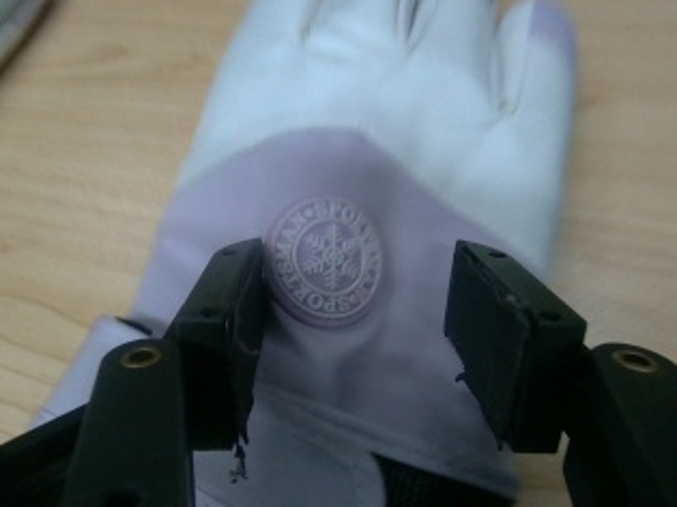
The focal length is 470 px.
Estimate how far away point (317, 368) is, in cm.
9.4
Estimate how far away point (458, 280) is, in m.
0.087
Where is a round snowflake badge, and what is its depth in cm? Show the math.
Pixel: (325, 261)
Edges: (324, 198), (324, 325)
Size in pixels = 325 − 198 = 127 px
Actual size ≈ 2.6 cm
Depth = focal length × actual size ÷ size in pixels = 470 × 2.6 ÷ 127 = 9.6 cm
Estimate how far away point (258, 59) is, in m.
0.132
